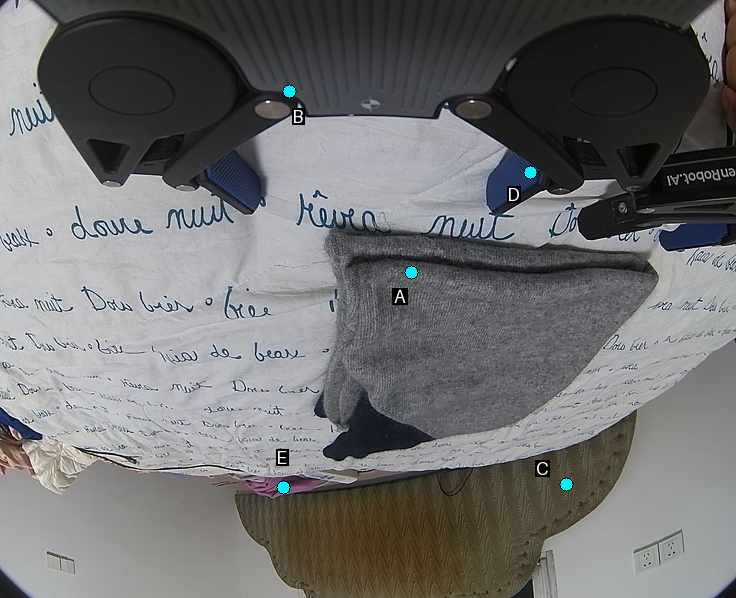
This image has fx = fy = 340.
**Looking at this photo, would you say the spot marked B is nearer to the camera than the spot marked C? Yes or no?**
Yes

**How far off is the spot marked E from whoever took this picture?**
34.3 inches

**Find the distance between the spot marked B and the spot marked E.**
41.7 inches

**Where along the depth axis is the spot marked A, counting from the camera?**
5.9 inches

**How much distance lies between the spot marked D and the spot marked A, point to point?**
2.8 inches

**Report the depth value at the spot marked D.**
3.6 inches

